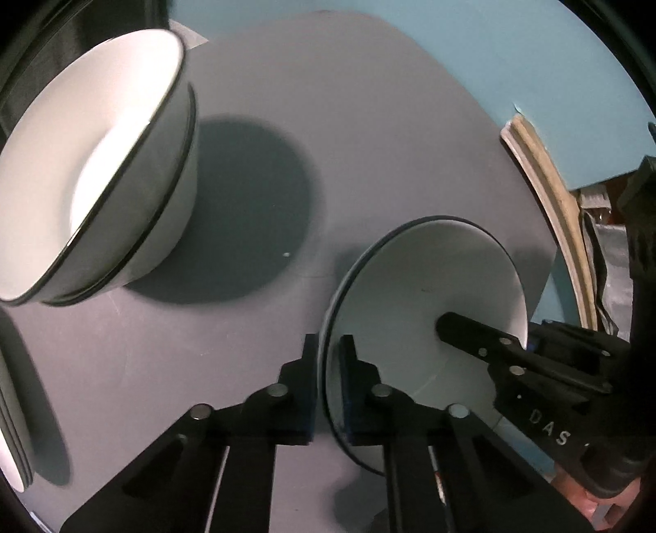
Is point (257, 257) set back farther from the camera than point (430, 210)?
no
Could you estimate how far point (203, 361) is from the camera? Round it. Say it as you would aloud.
four inches
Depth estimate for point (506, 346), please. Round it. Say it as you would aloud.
four inches
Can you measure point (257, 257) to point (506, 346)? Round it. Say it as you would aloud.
five inches
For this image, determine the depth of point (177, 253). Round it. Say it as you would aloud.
five inches
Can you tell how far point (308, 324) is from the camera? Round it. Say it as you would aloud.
five inches
